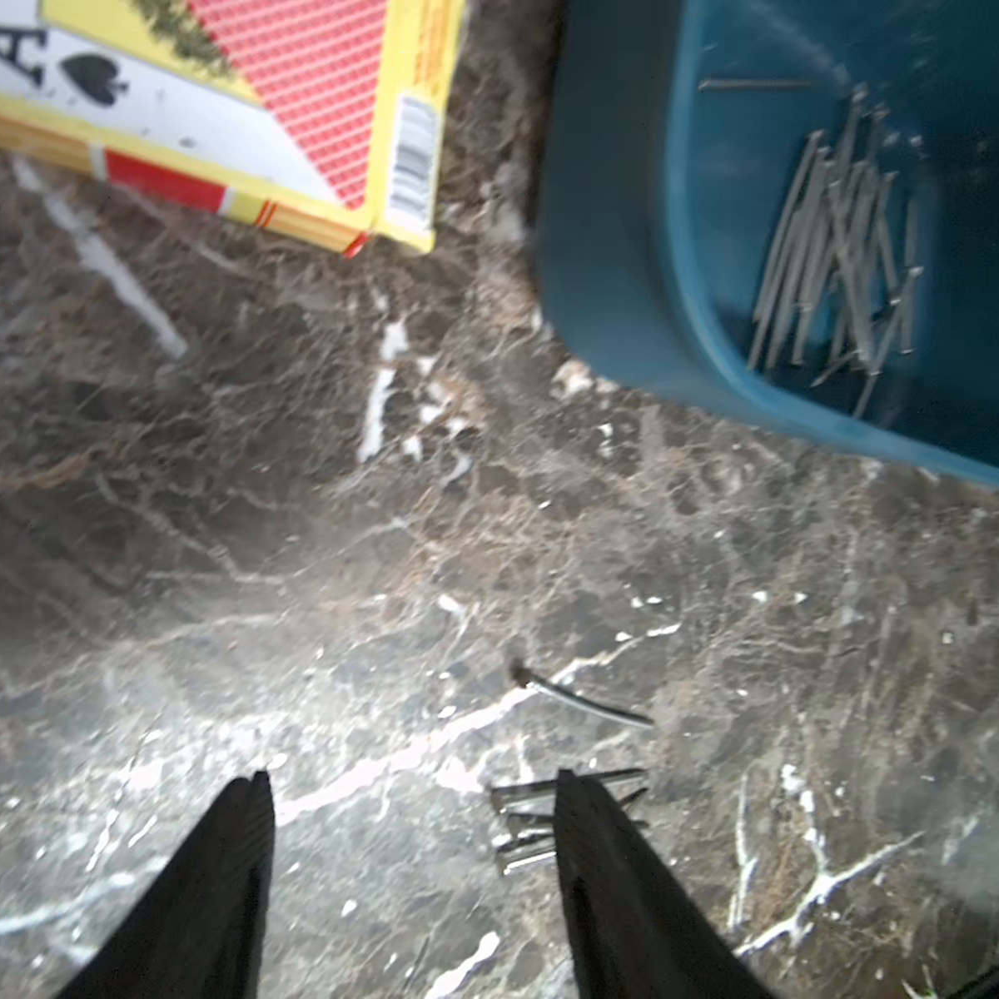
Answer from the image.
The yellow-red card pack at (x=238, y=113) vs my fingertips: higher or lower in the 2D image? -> The yellow-red card pack at (x=238, y=113) is higher in the 2D image.
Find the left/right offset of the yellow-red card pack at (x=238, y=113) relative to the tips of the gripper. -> It comes to 3.9 cm left.
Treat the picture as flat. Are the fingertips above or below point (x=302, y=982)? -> In the picture, the fingertips are above point (x=302, y=982).
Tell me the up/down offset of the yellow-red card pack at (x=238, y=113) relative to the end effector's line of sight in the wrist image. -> That's 10.1 cm up, gripper frame.
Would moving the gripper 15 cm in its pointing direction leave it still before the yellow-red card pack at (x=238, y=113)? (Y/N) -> N
